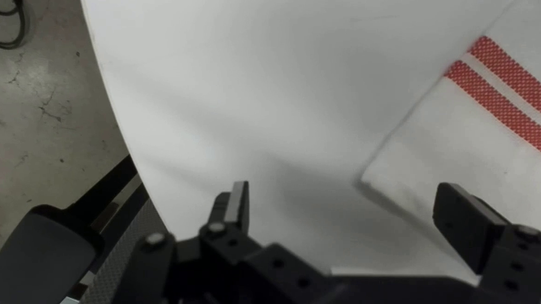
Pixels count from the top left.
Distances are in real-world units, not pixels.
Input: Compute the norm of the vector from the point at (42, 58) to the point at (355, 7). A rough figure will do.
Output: 112 cm
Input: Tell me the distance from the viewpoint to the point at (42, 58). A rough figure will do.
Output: 102 cm
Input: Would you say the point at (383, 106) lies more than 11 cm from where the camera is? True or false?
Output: true
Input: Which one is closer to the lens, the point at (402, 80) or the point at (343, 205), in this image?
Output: the point at (402, 80)
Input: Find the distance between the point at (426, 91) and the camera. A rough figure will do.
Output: 18 cm
